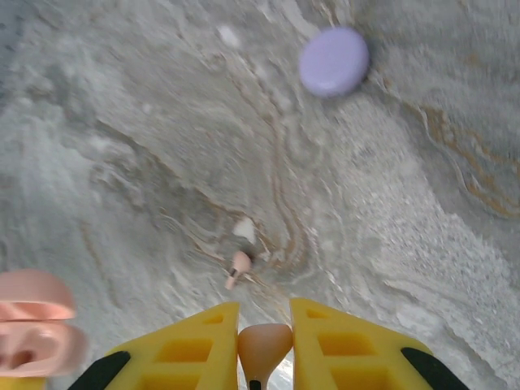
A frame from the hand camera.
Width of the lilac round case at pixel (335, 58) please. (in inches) 1.9 inches
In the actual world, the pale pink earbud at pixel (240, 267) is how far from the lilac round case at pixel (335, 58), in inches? 6.4 inches
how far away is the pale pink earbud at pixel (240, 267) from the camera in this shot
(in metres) 0.239 metres
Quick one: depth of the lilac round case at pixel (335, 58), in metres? 0.216 metres
